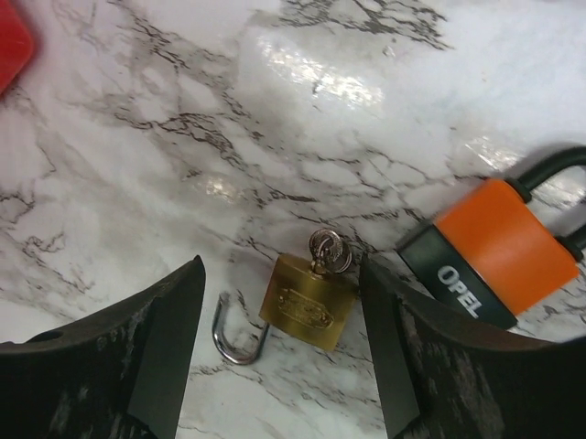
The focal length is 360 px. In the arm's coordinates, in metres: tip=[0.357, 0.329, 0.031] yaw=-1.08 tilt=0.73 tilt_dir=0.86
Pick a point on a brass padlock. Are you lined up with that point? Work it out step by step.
Brass padlock: at (309, 299)
Where the gripper would land if it went straight down: (283, 266)
Offset right in the picture ≈ 0.012 m
Offset up in the picture ≈ -0.013 m
Picture right, in the arm's axes = (cos(yaw), sin(yaw)) = (cos(-1.08), sin(-1.08)) = (0.471, -0.882)
Picture up, in the arm's axes = (-sin(yaw), cos(yaw)) = (0.882, 0.471)
Move = offset right × picture right + offset up × picture up = 0.012 × (0.471, -0.882) + (-0.013) × (0.882, 0.471) = (-0.006, -0.017) m
Target = tip + move = (0.357, 0.329) + (-0.006, -0.017) = (0.351, 0.312) m
Length of the move = √((-0.006)² + (-0.017)²) = 0.018 m
Lined up (within 0.02 m)? 0.018 < 0.02, so yes
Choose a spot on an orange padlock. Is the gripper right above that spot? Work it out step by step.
Orange padlock: at (487, 260)
Where the gripper would land if it went straight down: (283, 266)
Offset right in the picture ≈ 0.075 m
Offset up in the picture ≈ 0.012 m
Picture right, in the arm's axes = (cos(yaw), sin(yaw)) = (cos(-1.08), sin(-1.08)) = (0.471, -0.882)
Picture up, in the arm's axes = (-sin(yaw), cos(yaw)) = (0.882, 0.471)
Move = offset right × picture right + offset up × picture up = 0.075 × (0.471, -0.882) + 0.012 × (0.882, 0.471) = (0.046, -0.060) m
Target = tip + move = (0.357, 0.329) + (0.046, -0.060) = (0.403, 0.269) m
Length of the move = √(0.046² + (-0.060)²) = 0.076 m
Lined up (within 0.02 m)? 0.076 ≥ 0.02, so no
